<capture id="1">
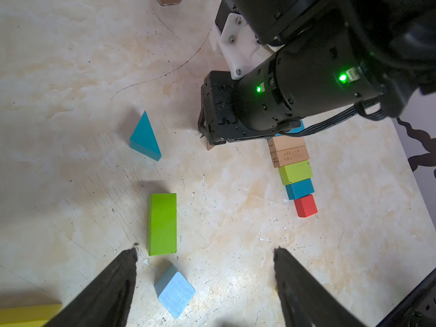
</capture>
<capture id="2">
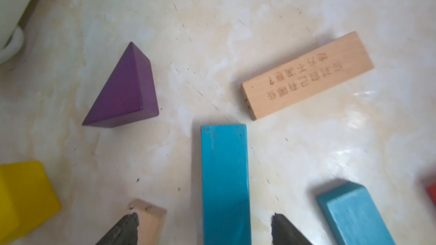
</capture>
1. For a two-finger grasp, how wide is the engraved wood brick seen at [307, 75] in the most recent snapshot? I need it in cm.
Somewhere near 2.4 cm.
